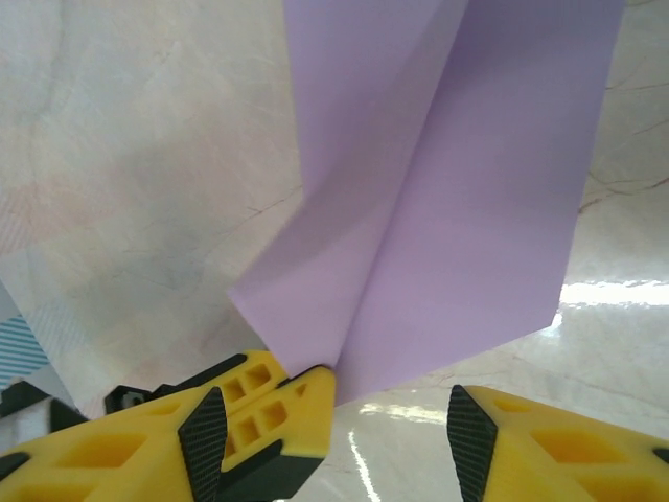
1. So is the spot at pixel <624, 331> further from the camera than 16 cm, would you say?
Nope
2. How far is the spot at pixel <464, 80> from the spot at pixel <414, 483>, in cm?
19.2 cm
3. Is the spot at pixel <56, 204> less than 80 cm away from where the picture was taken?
Yep
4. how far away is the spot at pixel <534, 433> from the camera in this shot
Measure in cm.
6.9 cm
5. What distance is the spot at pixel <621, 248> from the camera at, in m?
0.112 m
